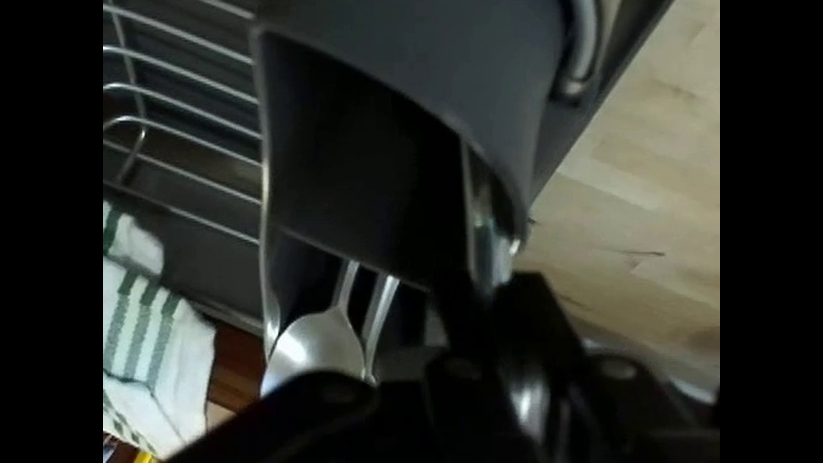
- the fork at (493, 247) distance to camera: 6.6 in
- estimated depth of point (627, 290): 21.0 in
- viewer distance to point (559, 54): 6.8 in
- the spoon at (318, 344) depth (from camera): 12.0 in
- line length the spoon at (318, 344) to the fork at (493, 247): 5.9 in
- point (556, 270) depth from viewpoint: 21.3 in
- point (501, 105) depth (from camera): 5.8 in
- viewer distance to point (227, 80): 14.7 in
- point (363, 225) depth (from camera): 9.0 in
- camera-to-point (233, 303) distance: 16.8 in
